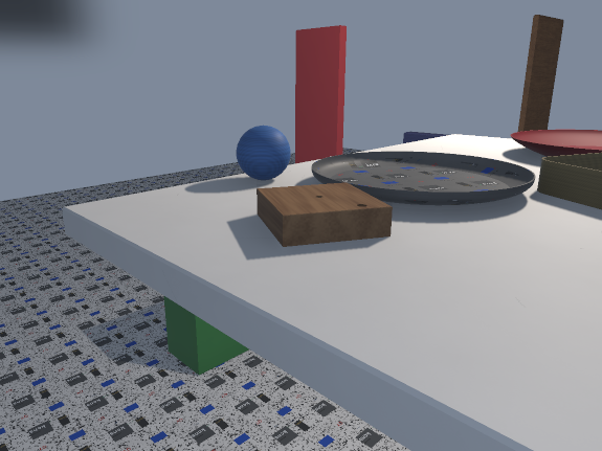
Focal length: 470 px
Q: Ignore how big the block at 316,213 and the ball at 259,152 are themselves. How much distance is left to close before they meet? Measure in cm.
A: 11.2 cm
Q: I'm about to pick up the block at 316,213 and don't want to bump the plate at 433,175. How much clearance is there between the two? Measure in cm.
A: 0.7 cm
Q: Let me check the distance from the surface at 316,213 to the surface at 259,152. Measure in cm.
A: 20.4 cm
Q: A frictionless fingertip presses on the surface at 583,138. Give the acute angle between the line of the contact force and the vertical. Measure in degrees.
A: 29 deg
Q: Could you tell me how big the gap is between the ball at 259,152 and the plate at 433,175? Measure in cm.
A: 2.9 cm
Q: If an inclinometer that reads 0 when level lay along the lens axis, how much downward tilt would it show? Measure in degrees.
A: 18 deg
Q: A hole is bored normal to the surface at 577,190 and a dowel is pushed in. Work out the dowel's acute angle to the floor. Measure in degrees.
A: 0 deg
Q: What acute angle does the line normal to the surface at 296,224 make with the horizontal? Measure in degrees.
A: 0 deg
